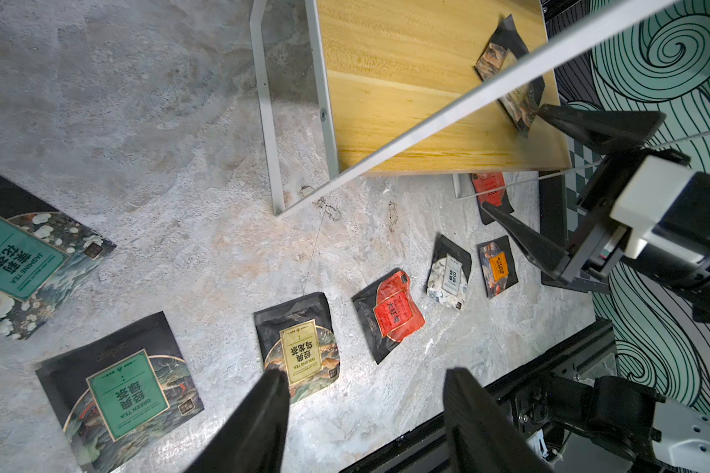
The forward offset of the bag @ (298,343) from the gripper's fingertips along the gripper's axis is 15 centimetres.
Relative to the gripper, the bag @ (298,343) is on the left.
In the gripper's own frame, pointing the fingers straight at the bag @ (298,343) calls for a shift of 7 centimetres to the left and 16 centimetres down.
